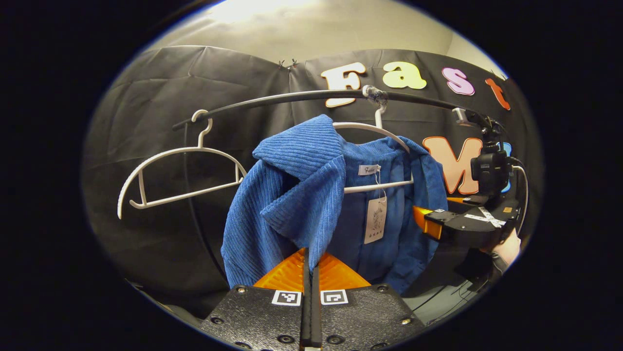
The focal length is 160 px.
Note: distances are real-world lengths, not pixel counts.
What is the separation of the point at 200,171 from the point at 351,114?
729mm

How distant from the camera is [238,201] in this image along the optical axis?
0.391ft

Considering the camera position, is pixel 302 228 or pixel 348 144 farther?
pixel 348 144

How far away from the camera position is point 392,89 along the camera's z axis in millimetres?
568

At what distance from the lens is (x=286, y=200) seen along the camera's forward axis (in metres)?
0.11

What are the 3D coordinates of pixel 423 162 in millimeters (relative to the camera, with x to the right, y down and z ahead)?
(199, -31, 223)

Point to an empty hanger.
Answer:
(174, 175)

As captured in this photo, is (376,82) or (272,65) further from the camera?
(272,65)

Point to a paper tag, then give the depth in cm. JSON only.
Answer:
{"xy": [375, 220], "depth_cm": 22.0}

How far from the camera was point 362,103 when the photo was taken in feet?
2.17

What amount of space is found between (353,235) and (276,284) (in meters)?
0.16

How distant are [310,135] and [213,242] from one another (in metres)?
0.63

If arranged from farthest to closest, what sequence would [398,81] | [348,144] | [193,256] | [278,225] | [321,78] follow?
[321,78]
[398,81]
[193,256]
[348,144]
[278,225]

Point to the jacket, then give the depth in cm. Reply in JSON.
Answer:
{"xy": [311, 194], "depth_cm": 11.7}

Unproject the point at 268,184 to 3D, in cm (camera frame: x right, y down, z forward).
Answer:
(-3.3, 0.6, 12.0)

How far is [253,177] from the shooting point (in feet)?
0.39

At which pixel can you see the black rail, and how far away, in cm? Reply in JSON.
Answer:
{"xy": [292, 97], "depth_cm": 20.8}

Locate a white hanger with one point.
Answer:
[385, 132]

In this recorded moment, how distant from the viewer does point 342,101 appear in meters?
0.71

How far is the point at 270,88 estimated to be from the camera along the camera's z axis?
2.624 feet

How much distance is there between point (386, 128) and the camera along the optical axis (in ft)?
1.96

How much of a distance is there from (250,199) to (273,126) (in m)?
0.80
